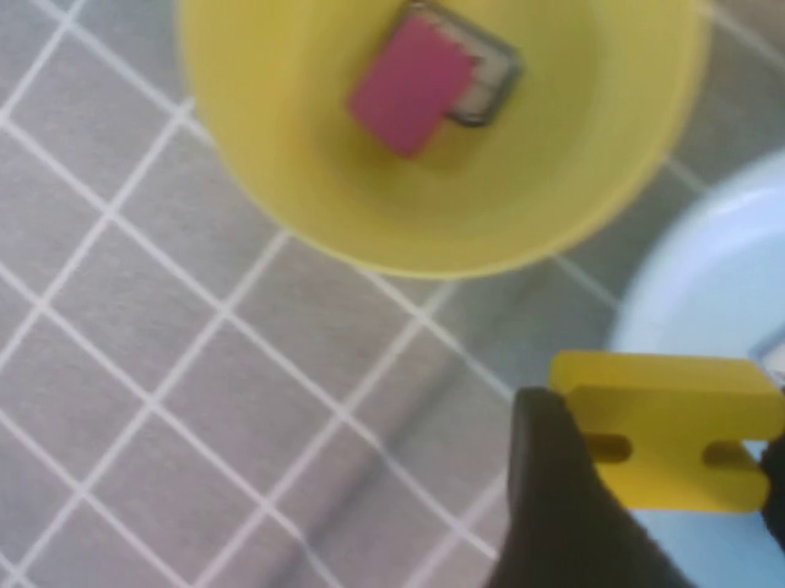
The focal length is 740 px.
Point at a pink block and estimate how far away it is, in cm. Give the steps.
Location: (411, 86)
Edges: (375, 135), (446, 40)
Size in pixels = √((446 - 375)² + (135 - 40)²) = 119 px
Real size ≈ 3.1 cm
Depth = focal length × real size / size in pixels = 740 × 3.1 / 119 = 19.3 cm
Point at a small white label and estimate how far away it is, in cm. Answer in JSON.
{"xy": [485, 80], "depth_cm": 20.9}
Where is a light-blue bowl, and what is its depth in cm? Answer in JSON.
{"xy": [712, 271], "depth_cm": 19.9}
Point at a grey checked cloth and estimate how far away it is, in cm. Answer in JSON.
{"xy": [185, 369], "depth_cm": 23.3}
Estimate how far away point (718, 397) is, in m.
0.11
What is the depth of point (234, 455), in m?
0.23
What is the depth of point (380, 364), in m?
0.22
